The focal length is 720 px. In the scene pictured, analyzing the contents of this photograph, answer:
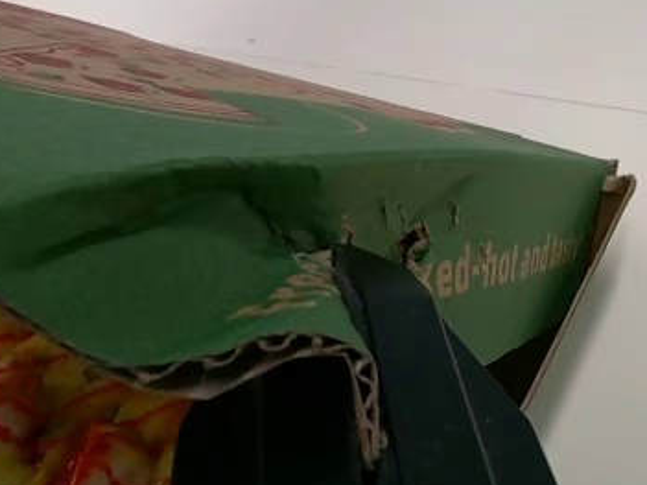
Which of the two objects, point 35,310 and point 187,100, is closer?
point 35,310

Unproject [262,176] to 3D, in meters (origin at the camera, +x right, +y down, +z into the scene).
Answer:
(-0.007, -0.008, 0.081)

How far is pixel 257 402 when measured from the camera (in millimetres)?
63

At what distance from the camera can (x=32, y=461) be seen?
20.0cm

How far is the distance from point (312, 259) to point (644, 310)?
19.4cm

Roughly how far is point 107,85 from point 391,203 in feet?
0.156

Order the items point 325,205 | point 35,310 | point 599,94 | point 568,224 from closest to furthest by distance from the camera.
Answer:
point 35,310
point 325,205
point 568,224
point 599,94

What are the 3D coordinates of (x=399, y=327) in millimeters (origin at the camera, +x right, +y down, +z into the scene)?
(7, 8, 72)

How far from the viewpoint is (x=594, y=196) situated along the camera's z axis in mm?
221

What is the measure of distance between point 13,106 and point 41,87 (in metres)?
0.016

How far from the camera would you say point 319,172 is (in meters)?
0.091

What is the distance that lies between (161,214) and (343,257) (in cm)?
2.4

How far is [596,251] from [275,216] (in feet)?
0.572

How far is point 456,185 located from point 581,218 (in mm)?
102

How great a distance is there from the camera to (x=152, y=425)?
0.203 meters

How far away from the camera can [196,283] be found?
0.219ft

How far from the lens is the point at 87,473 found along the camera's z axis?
0.191m

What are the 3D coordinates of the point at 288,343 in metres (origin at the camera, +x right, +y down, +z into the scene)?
(-0.003, 0.009, 0.064)

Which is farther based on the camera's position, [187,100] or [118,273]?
[187,100]

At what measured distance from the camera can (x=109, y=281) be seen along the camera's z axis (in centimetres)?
6.1

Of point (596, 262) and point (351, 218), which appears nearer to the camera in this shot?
point (351, 218)

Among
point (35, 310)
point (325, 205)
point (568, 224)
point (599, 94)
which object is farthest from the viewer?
point (599, 94)

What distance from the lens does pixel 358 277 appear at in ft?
0.258
